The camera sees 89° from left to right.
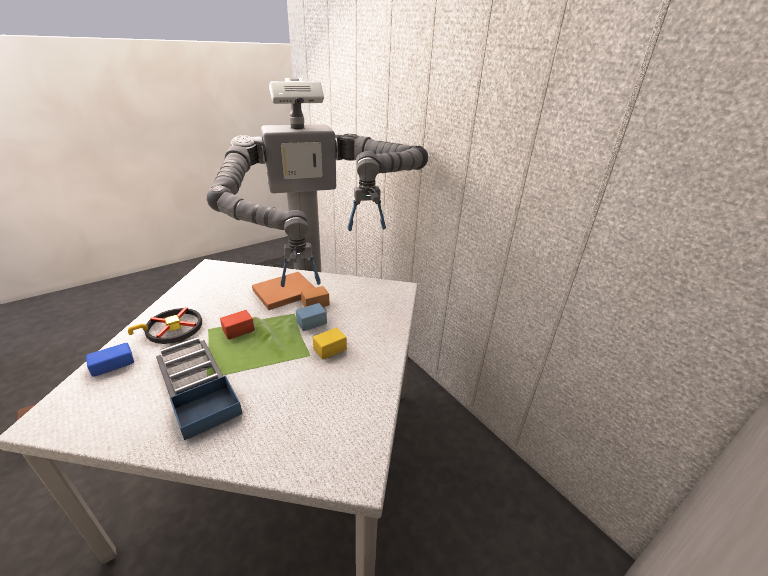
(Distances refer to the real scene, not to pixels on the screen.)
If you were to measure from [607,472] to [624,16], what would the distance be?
4.936 ft

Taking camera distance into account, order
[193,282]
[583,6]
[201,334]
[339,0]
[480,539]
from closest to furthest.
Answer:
[583,6]
[201,334]
[480,539]
[193,282]
[339,0]

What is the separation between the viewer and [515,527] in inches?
63.07

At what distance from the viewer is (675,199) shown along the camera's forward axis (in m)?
1.06

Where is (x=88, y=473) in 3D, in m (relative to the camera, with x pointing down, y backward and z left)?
(0.815, -1.728, 1.299)

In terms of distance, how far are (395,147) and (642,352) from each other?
1.22 meters

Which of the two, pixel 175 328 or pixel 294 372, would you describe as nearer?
pixel 294 372

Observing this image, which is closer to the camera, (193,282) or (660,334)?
(660,334)

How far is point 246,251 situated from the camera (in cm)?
353.7

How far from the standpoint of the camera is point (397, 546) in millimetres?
1526

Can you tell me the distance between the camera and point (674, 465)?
1276 millimetres

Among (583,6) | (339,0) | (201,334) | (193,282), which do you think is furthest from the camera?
(339,0)

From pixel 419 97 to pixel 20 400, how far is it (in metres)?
2.52

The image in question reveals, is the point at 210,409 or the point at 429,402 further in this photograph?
the point at 429,402

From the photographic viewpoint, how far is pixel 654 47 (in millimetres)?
1002

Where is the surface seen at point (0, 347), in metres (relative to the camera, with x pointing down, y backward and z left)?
(0.360, -2.376, 2.318)

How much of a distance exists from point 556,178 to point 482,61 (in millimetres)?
510

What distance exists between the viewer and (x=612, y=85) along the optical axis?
3.622 feet

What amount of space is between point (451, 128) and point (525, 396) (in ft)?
3.91

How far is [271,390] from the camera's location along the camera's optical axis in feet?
4.03

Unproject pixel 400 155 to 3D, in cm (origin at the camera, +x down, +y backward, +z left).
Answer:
(-52.4, -155.3, -6.5)

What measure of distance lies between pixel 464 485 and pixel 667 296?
3.749 feet

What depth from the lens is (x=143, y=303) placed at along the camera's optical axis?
9.221ft
